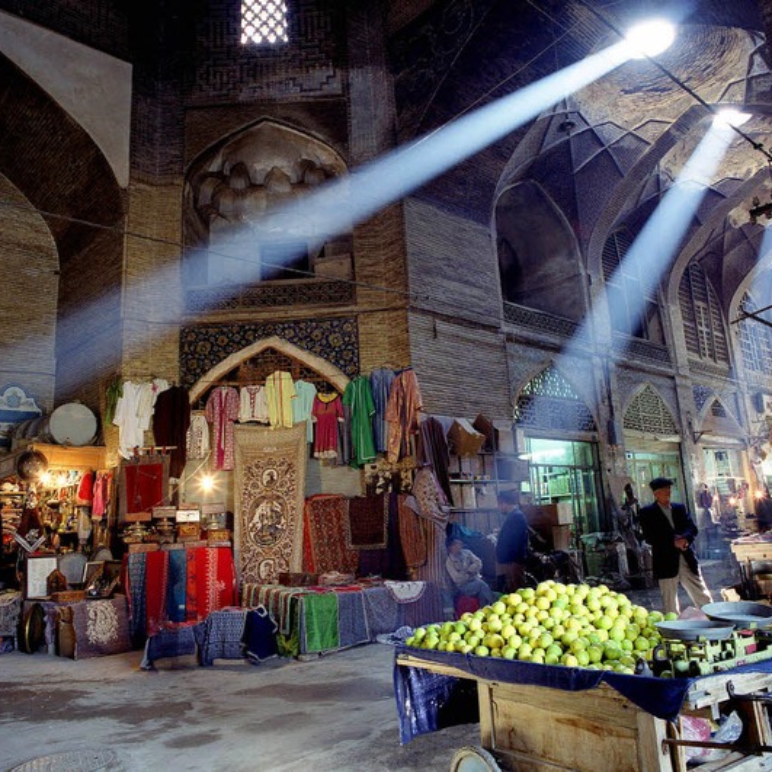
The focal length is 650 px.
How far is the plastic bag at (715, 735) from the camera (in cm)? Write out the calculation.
Edges: (680, 727), (742, 727)
Physical span ≈ 31.4 cm
Span in pixels = 742 − 680 = 62 px
Distance from the camera = focal length × physical span ÷ span in pixels = 650 × 31.4 ÷ 62 = 329.2 cm
